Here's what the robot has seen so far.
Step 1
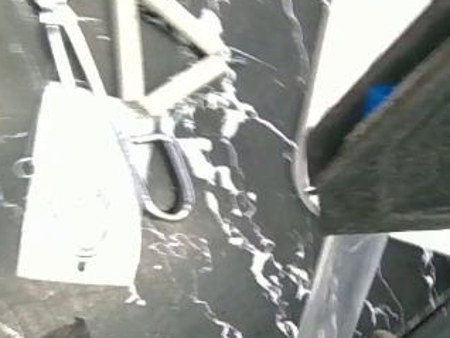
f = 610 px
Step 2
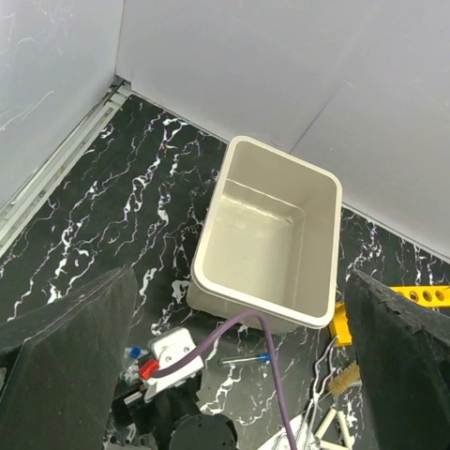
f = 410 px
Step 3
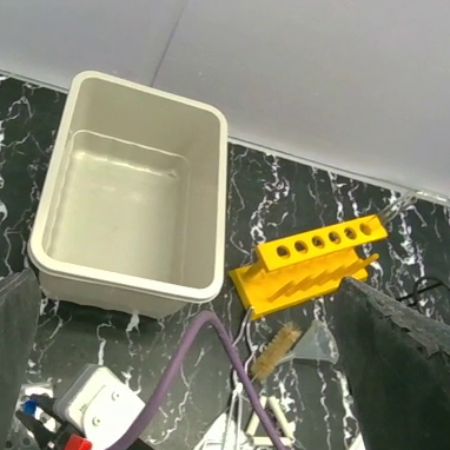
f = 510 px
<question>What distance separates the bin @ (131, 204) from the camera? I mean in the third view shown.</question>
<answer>The camera depth at the bin @ (131, 204) is 749 millimeters.</answer>
